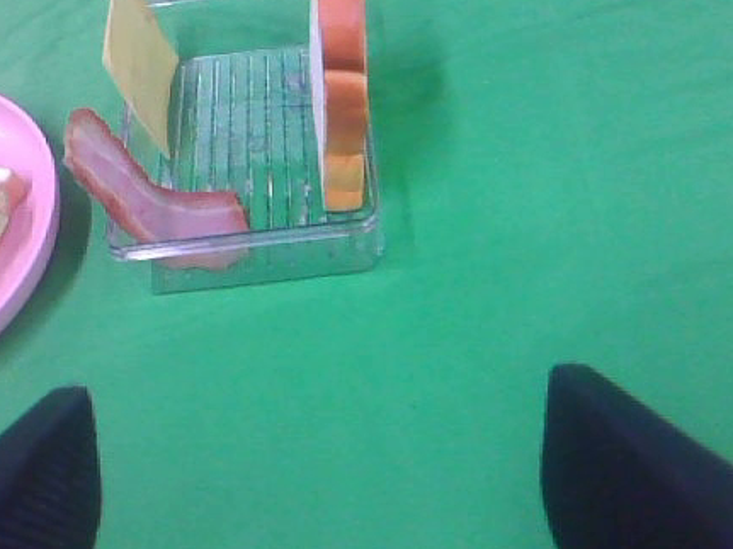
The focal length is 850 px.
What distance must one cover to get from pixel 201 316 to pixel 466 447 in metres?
0.15

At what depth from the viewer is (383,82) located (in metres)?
0.50

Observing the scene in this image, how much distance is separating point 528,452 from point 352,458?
0.07 m

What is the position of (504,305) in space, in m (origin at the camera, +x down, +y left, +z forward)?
(0.014, -0.066, 0.418)

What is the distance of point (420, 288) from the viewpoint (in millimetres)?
427

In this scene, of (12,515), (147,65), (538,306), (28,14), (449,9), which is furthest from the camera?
(28,14)

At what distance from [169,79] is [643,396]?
323 mm

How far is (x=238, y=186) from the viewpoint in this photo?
0.47 m

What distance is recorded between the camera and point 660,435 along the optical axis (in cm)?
10.0

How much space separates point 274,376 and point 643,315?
174 mm

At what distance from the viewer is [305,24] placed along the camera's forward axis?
1.759ft

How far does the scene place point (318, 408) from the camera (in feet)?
1.30

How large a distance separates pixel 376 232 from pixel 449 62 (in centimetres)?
14.3

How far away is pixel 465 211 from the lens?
449 mm

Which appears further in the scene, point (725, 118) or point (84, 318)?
point (725, 118)

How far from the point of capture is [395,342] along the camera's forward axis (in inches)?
16.21

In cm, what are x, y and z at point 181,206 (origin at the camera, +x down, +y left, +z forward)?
(-3.6, 9.7, 44.0)

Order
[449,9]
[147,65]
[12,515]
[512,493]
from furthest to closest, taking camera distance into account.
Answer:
[449,9], [147,65], [512,493], [12,515]

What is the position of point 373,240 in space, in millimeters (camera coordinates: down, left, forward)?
(-17, -3, 423)

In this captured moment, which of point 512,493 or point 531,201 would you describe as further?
point 531,201

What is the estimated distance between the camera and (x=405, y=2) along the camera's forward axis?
53.8cm

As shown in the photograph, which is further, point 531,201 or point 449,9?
point 449,9

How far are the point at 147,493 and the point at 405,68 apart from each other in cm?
28.2
